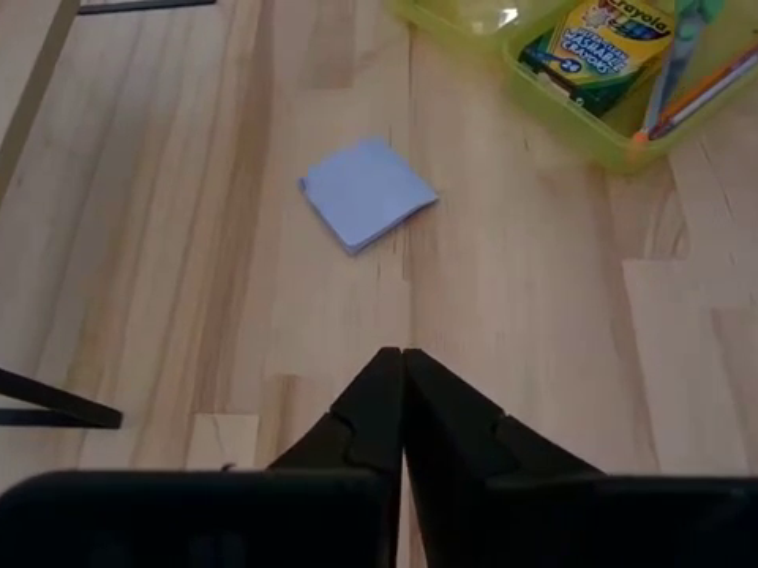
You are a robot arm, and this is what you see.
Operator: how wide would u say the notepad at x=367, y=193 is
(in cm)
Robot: 7.7
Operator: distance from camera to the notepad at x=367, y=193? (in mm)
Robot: 363
